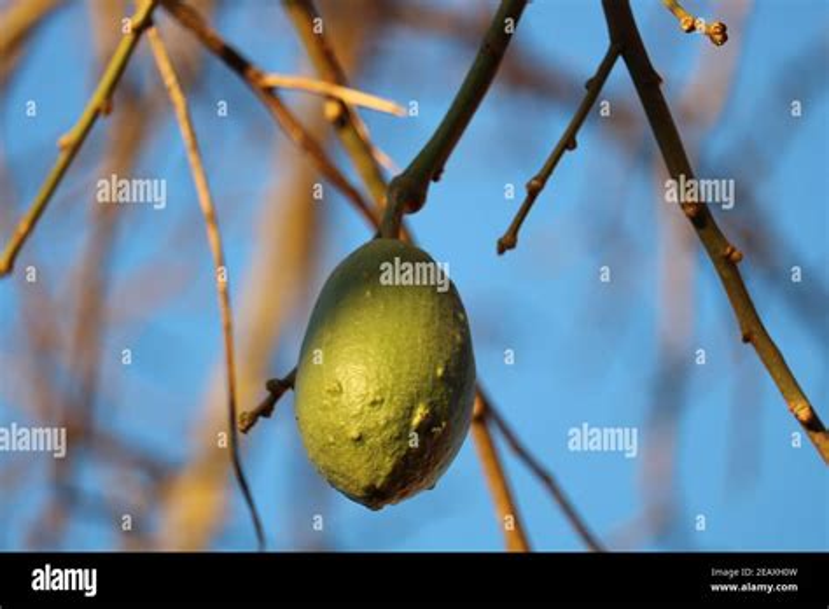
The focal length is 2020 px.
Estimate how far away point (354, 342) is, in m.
0.996
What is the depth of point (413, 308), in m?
1.003
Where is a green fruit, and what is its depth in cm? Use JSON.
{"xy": [383, 375], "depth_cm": 98.4}
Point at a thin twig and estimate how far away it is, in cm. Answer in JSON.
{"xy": [217, 259], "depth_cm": 113.1}
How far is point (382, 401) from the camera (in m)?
0.981
